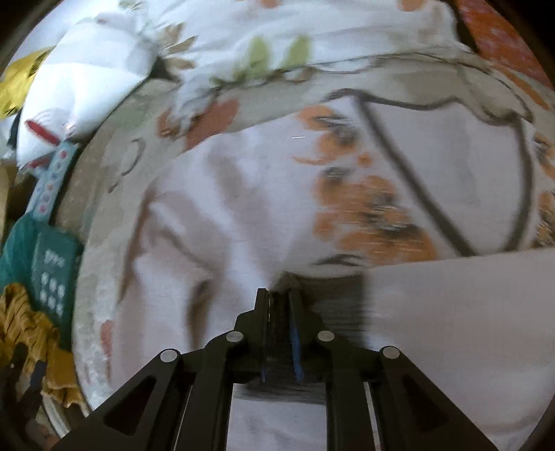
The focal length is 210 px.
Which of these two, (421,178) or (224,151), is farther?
(224,151)

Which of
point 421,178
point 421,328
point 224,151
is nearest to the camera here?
point 421,328

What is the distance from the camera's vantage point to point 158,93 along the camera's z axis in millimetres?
281

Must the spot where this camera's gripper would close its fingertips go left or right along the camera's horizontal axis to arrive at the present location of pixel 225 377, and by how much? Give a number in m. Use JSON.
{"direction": "left", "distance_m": 0.017}

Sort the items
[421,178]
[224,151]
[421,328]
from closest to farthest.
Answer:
1. [421,328]
2. [421,178]
3. [224,151]

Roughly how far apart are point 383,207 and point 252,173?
0.09 metres

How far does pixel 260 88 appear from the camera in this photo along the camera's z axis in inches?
7.02

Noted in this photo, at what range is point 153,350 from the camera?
13.7 centimetres

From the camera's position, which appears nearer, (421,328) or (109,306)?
(421,328)

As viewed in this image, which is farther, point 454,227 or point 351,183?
point 351,183

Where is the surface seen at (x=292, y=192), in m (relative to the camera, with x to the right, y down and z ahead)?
(0.011, -0.029, 0.133)

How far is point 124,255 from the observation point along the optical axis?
0.18m

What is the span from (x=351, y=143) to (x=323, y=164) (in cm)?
2.5

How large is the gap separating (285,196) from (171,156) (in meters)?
0.15

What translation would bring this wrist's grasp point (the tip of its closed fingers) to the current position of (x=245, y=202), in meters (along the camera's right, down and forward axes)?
(-0.021, -0.060, 0.012)

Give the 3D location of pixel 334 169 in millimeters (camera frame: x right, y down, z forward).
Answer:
(38, -44, 127)

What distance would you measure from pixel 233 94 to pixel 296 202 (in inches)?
6.22

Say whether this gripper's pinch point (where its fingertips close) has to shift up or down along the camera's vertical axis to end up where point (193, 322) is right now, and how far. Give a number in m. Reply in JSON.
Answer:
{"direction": "down", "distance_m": 0.020}

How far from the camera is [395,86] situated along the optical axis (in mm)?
123

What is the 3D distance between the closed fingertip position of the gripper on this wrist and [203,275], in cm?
5.0

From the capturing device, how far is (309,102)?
0.15 m

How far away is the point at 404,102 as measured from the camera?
117 mm

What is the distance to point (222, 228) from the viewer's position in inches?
5.55

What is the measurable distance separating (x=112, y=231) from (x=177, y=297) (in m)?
0.16

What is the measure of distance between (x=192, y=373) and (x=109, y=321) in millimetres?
195

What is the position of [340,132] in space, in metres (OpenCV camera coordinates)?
(0.046, -0.075, 0.132)

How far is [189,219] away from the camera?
15.6 centimetres
